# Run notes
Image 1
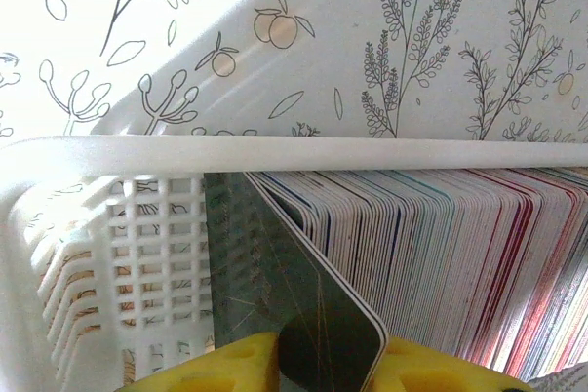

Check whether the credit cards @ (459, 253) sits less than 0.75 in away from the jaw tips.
no
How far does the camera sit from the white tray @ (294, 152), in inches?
3.4 in
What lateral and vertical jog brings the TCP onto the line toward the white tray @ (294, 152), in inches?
0.2 in left / 1.8 in up
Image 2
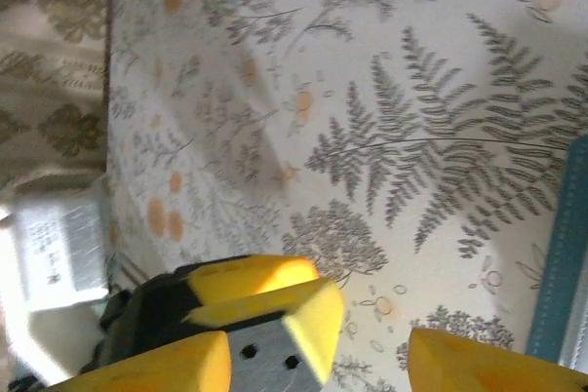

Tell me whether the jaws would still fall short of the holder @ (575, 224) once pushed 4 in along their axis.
no
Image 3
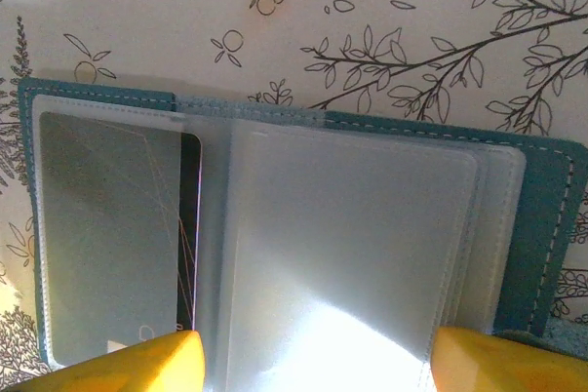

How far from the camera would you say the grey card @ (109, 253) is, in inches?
4.5 in
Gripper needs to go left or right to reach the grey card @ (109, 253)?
left
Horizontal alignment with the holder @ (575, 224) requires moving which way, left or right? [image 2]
right
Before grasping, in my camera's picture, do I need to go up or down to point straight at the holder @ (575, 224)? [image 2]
up
